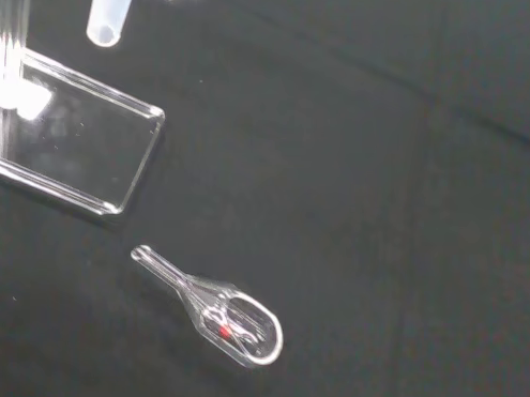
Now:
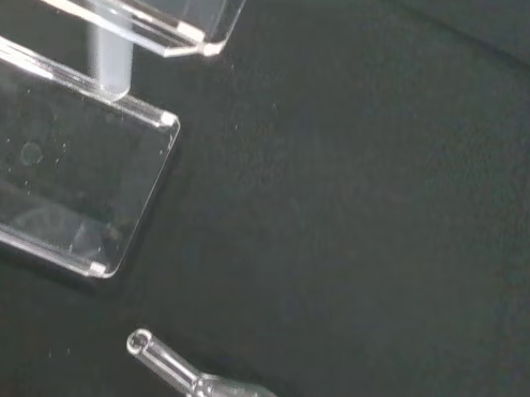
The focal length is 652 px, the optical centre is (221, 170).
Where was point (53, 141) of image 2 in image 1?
[73, 123]
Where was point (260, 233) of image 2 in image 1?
[226, 190]
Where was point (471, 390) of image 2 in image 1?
[386, 301]
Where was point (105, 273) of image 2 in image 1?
[114, 209]
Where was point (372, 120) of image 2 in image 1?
[306, 119]
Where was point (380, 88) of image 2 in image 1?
[312, 98]
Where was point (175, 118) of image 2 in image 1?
[160, 111]
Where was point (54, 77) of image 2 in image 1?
[72, 81]
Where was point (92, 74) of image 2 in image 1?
[100, 80]
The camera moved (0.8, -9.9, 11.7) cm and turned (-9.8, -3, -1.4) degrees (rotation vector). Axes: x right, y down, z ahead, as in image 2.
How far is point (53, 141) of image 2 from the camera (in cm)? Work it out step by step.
Match in image 1: (73, 123)
Lens distortion: small
With the camera's turn undone = (73, 123) rotated by (9.8, 3, 1.4) degrees = (108, 6)
Disparity in y = 6 - 141 = -135 px
Pixels from centre = 6 - 170 = -164 px
Depth = (focal length * move down - pixels from centre * move ahead) / disparity = (652 * (-9.9) - (-164) * 11.7) / (-135) = (-6454.8 - (-1918.8)) / (-135) = -4536 / (-135) = 33.6 cm
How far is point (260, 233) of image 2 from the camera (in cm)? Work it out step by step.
Match in image 1: (226, 190)
Lens distortion: small
With the camera's turn undone = (226, 190) rotated by (9.8, 3, 1.4) degrees = (261, 78)
Disparity in y = 78 - 233 = -155 px
Pixels from centre = 78 - 170 = -92 px
Depth = (focal length * move down - pixels from centre * move ahead) / disparity = (652 * (-9.9) - (-92) * 11.7) / (-155) = (-6454.8 - (-1076.4)) / (-155) = -5378.4 / (-155) = 34.7 cm
